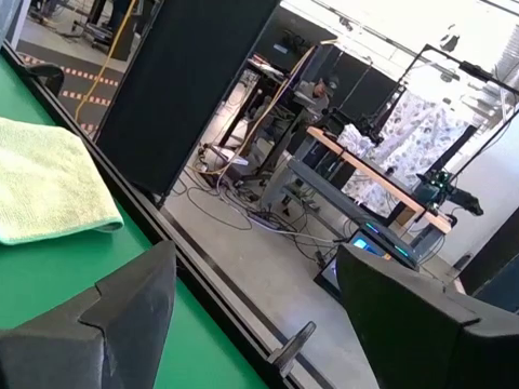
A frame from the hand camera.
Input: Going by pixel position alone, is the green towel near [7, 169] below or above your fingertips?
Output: above
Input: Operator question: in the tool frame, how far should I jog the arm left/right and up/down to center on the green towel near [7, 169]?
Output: left by 23.6 centimetres and down by 4.1 centimetres
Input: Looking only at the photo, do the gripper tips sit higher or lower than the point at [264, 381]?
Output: higher
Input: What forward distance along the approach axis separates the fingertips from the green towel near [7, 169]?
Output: around 24.3 centimetres
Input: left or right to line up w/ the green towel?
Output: left
